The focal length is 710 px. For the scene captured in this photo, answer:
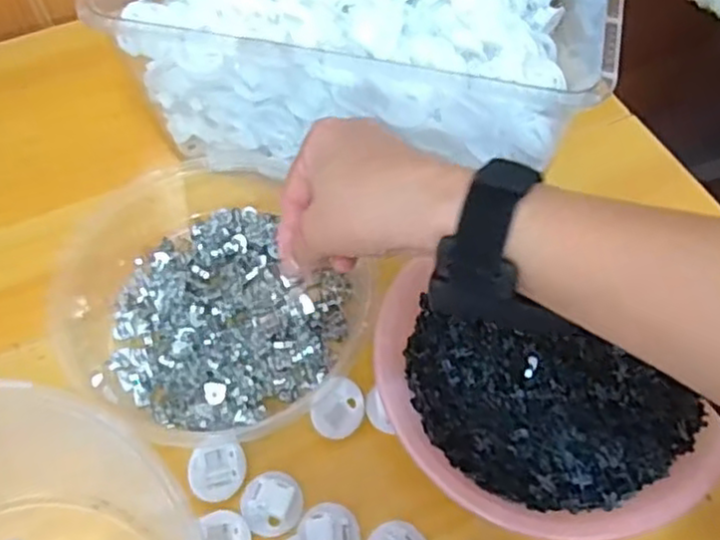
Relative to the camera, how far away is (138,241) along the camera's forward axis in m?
0.497

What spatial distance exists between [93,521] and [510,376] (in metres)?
0.239

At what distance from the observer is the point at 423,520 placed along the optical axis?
389 millimetres

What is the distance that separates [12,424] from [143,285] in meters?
0.116

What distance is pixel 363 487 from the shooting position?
0.397 meters

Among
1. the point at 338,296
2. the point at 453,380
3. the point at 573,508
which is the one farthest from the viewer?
the point at 338,296

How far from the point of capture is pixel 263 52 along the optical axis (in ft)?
1.252

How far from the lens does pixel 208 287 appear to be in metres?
0.446

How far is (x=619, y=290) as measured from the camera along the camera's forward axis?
0.259 meters

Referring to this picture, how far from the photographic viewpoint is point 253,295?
0.443m

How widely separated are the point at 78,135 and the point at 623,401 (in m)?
0.428

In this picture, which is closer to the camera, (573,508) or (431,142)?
(573,508)

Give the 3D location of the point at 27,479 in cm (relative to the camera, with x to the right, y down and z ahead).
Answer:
(-17.6, 11.0, 37.9)

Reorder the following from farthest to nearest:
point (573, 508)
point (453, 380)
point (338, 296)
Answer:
point (338, 296) → point (453, 380) → point (573, 508)

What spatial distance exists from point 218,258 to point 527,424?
0.705ft

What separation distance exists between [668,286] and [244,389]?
0.249m

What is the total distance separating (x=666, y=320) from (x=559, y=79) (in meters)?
0.221

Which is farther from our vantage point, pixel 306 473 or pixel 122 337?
pixel 122 337

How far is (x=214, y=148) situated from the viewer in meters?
0.489

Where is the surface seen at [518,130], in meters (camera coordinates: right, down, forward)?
(0.095, -0.084, 0.421)

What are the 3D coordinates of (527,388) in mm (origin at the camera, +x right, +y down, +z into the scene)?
(94, 66, 403)

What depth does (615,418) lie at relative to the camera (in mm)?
386

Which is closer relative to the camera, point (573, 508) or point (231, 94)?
point (573, 508)
